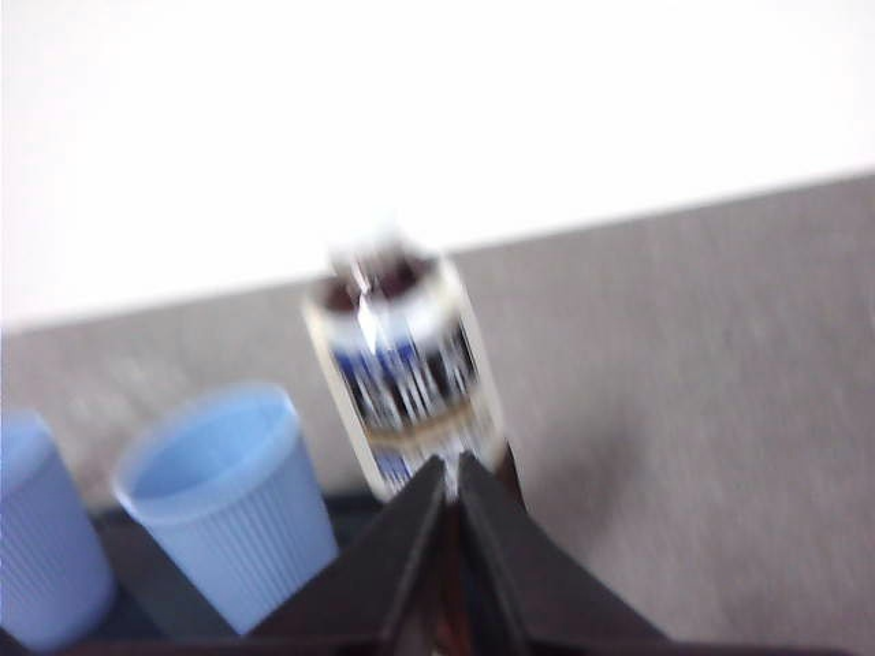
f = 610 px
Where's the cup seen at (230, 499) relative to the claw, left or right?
Left
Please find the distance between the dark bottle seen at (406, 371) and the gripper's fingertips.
3.4 in
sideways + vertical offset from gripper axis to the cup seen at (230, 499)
3.6 in to the left, then 3.4 in down
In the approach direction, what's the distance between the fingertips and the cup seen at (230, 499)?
4.2 in
